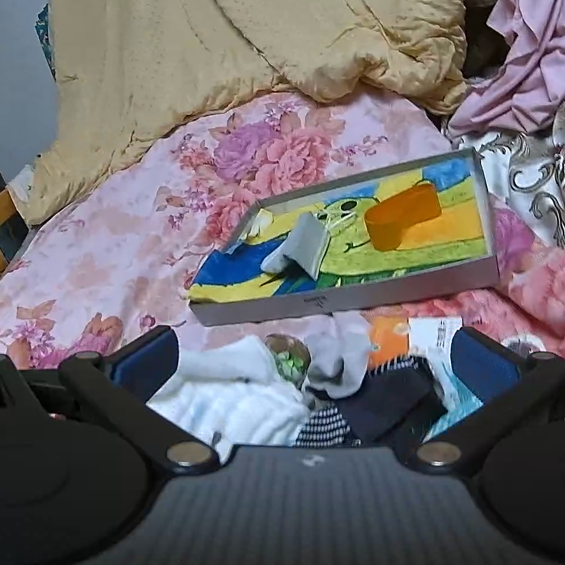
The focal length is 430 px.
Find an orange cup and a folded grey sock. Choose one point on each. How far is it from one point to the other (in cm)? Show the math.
Orange cup: at (401, 219), depth: about 49.6 cm
Folded grey sock: at (303, 250), depth: about 50.8 cm
Difference in the image plane: about 12.1 cm
Depth difference = 50.8 - 49.6 = 1.2 cm
Straight-line distance = sqrt(difference in the image plane^2 + depth difference^2) = sqrt(12.1^2 + 1.2^2) = 12.2 cm
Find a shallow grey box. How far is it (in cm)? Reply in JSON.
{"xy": [344, 301], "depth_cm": 43.0}
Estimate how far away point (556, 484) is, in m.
0.043
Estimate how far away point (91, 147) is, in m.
0.966
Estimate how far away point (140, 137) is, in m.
0.892
